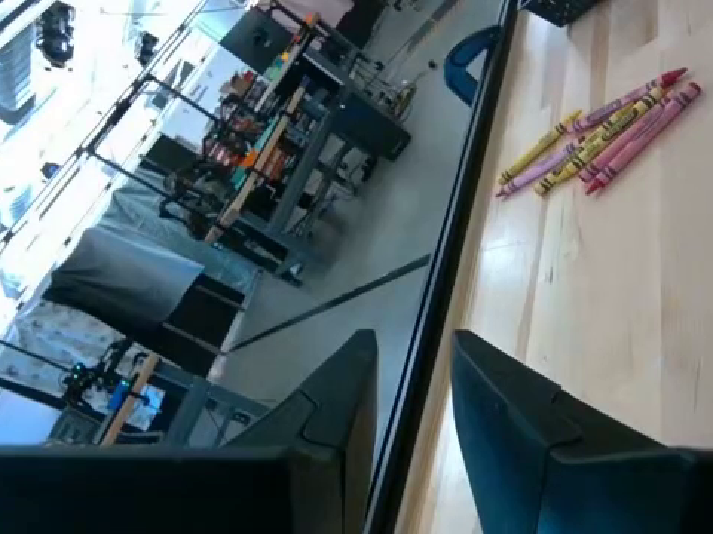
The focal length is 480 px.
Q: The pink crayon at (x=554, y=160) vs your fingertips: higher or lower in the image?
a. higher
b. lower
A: a
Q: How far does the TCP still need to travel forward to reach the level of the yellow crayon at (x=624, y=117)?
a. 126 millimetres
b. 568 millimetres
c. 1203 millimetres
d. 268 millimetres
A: d
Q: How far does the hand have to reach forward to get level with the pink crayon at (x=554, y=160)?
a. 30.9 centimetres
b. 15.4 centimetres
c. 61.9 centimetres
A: a
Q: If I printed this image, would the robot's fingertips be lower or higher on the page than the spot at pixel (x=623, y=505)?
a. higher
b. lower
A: a
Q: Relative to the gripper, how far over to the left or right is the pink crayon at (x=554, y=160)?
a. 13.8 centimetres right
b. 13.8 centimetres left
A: a
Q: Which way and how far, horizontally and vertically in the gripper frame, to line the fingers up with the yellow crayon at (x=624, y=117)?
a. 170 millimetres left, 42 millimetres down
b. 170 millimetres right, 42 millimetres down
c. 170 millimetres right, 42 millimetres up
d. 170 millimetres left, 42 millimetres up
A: c
